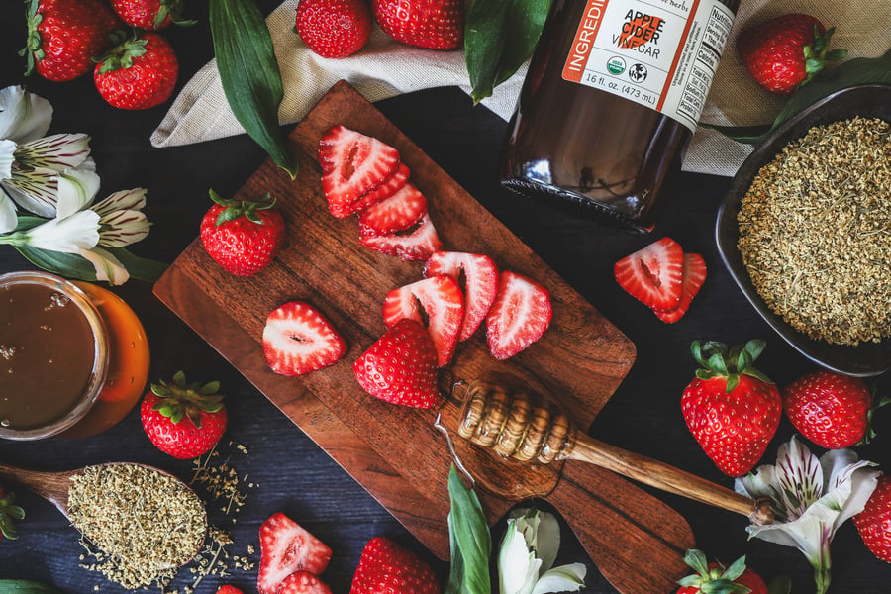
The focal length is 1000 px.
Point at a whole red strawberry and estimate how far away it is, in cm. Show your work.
Location: (731, 405)
Edge pixels: (723, 344), (741, 474)
Span in pixels = √((741 - 723)² + (474 - 344)²) = 131 px
Actual span ≈ 6.1 cm
Distance = focal length · actual span / span in pixels = 1000 · 6.1 / 131 = 46.6 cm
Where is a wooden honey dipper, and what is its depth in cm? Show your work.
Location: (564, 441)
Edge pixels: (463, 405), (772, 515)
Span in pixels = √((772 - 463)² + (515 - 405)²) = 328 px
Actual span ≈ 15.1 cm
Distance = focal length · actual span / span in pixels = 1000 · 15.1 / 328 = 46.0 cm
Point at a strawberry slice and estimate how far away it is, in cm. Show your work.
Location: (352, 167)
Edge pixels: (331, 213), (367, 136)
Span in pixels = √((367 - 331)² + (213 - 136)²) = 85 px
Actual span ≈ 4.0 cm
Distance = focal length · actual span / span in pixels = 1000 · 4.0 / 85 = 47.1 cm
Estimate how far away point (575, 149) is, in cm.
41.2
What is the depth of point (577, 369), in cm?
48.1
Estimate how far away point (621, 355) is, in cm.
48.0
